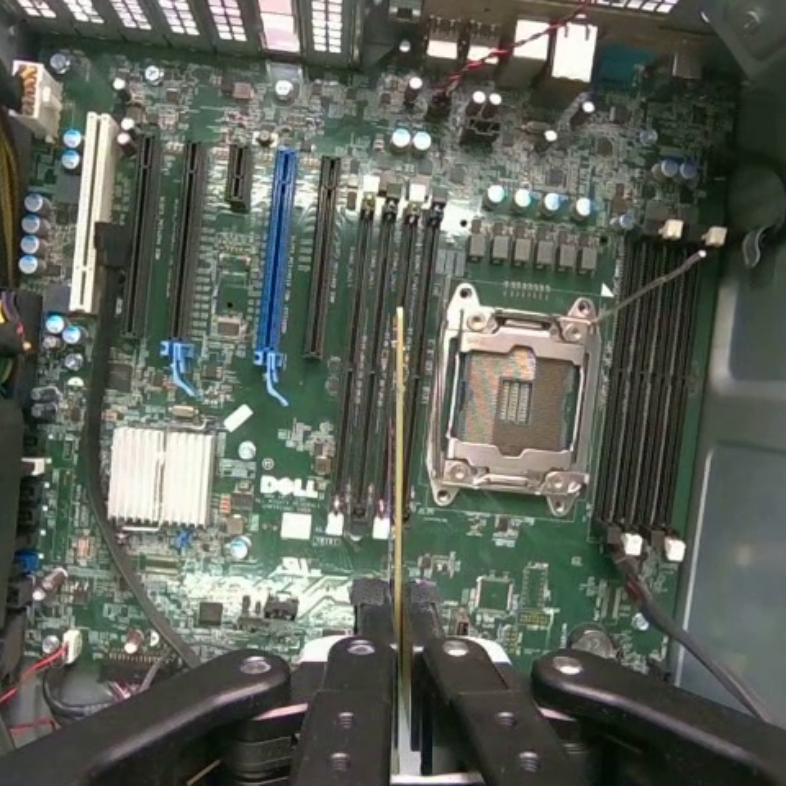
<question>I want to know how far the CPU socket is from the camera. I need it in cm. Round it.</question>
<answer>about 30 cm</answer>
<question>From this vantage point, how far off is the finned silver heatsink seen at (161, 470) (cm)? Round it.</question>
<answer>about 29 cm</answer>
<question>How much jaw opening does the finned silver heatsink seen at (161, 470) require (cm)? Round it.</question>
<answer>about 4 cm</answer>
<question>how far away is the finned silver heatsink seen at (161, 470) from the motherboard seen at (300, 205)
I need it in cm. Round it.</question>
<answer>about 14 cm</answer>
